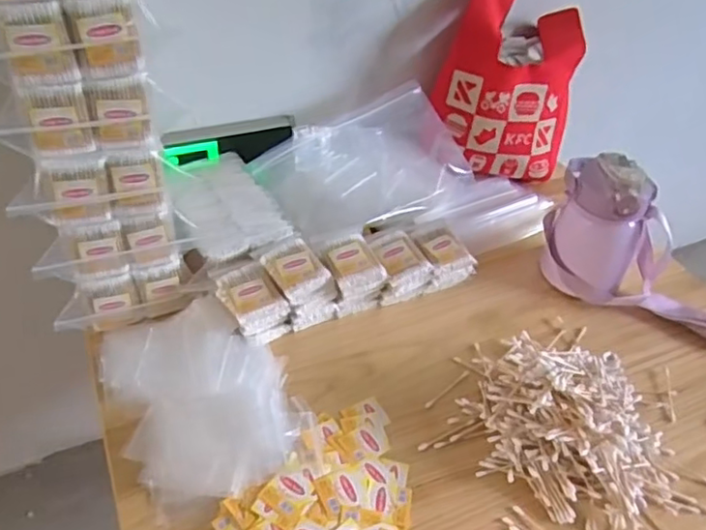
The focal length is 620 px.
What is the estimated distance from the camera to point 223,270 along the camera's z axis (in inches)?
28.39

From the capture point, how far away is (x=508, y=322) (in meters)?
0.79

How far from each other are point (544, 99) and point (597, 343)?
0.36 m

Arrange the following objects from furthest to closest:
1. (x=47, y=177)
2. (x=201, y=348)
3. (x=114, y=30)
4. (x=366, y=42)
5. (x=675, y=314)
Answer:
1. (x=366, y=42)
2. (x=675, y=314)
3. (x=201, y=348)
4. (x=47, y=177)
5. (x=114, y=30)

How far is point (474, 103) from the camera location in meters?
0.89

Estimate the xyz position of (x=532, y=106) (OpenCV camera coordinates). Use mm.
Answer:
(261, -230, 903)

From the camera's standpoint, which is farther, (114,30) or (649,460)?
(649,460)

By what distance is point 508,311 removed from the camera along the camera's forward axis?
0.81 m

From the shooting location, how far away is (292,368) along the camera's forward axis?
0.71m

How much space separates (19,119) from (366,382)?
43.5cm

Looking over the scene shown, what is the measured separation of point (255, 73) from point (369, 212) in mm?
262

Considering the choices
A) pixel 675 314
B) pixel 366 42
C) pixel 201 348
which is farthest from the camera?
pixel 366 42

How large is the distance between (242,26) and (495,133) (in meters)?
0.39

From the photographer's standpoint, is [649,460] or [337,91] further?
[337,91]

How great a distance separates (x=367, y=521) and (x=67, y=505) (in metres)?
0.68

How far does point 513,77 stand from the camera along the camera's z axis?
2.880 feet

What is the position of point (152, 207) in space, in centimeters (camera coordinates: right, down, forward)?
(-21.5, -6.2, 66.3)

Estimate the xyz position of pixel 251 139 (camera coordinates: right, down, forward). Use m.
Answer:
(-0.148, -0.183, 0.905)

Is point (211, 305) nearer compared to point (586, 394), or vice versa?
point (586, 394)

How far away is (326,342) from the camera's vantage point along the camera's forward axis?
29.73 inches

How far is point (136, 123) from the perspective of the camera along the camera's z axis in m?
0.61

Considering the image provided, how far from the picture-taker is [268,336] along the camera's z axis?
722 millimetres

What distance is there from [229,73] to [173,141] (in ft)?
0.41
